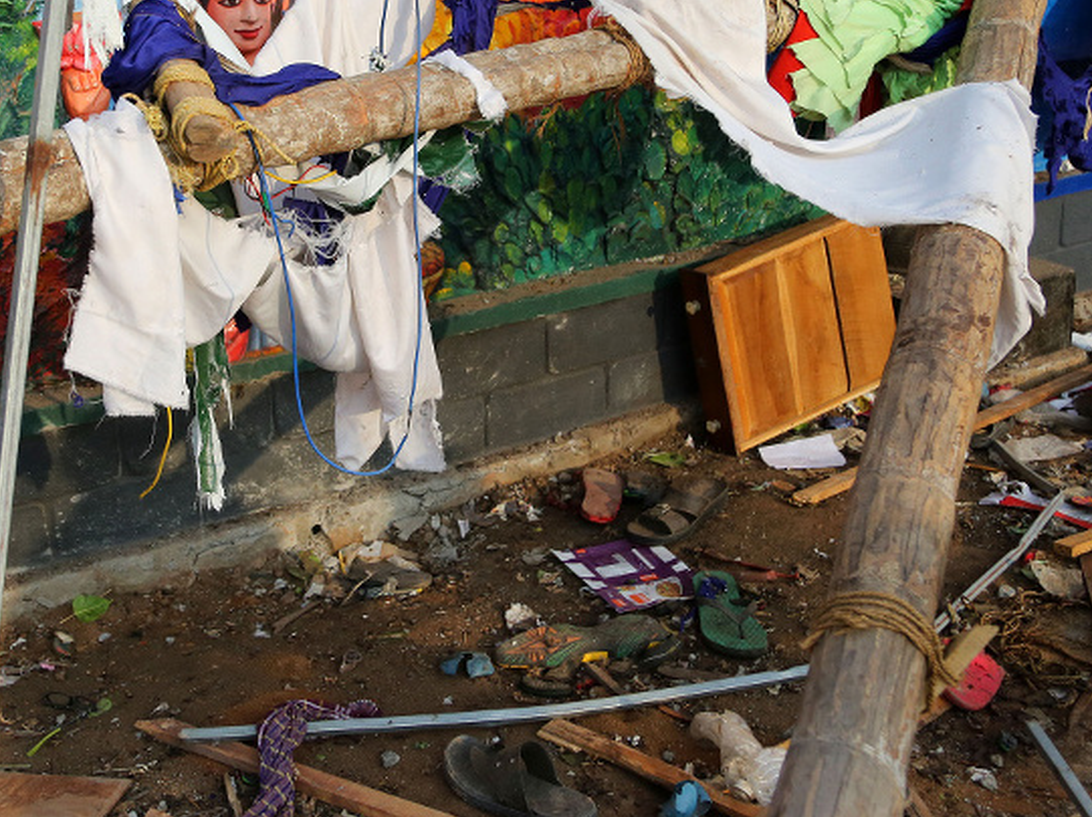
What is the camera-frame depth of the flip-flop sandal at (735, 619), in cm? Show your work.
Opposite edges: (702, 571), (747, 658)
Actual size across the view ≈ 35.0 cm
Apparent size = √((747 - 702)² + (658 - 571)²) = 98 px
Focal length ≈ 1250 px
Depth = focal length · actual size / apparent size = 1250 · 35.0 / 98 = 446.4 cm
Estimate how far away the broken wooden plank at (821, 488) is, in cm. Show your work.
Opposite edges: (790, 498), (859, 468)
Actual size across the view ≈ 32.2 cm
Apparent size = √((859 - 790)² + (498 - 468)²) = 75 px
Depth = focal length · actual size / apparent size = 1250 · 32.2 / 75 = 536.7 cm
